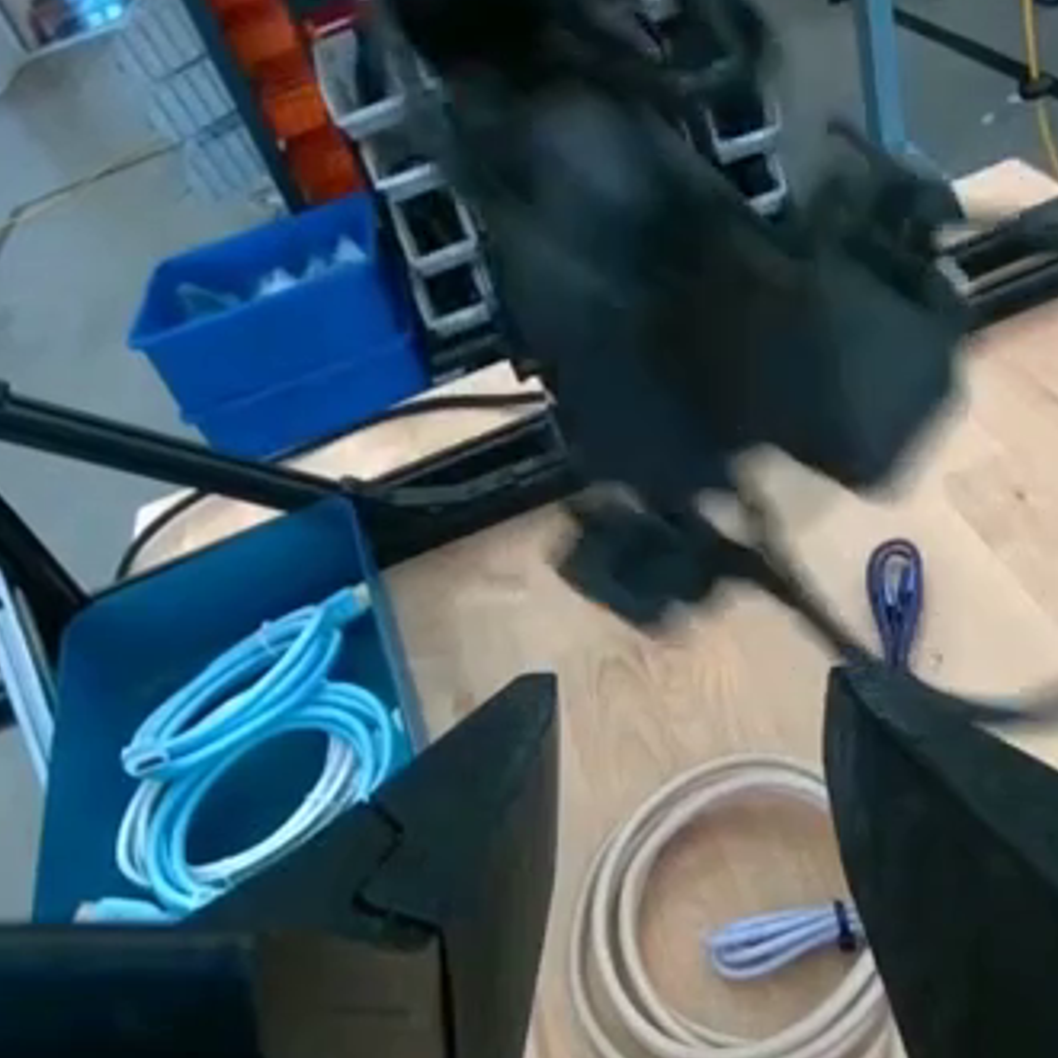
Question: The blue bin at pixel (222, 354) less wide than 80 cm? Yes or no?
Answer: yes

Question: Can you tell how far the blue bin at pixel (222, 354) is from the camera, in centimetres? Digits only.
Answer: 222.8

